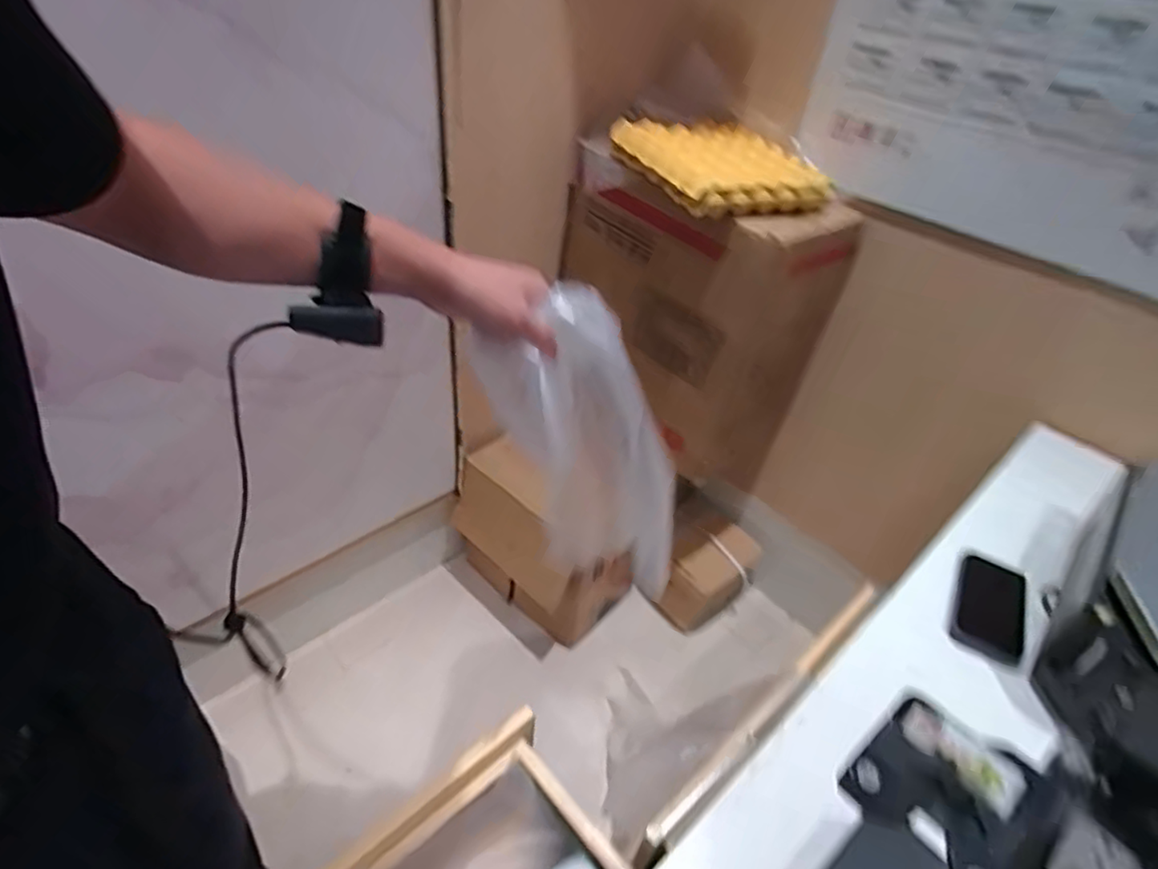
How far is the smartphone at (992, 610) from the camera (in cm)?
74.6
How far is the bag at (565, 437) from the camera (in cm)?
59.1
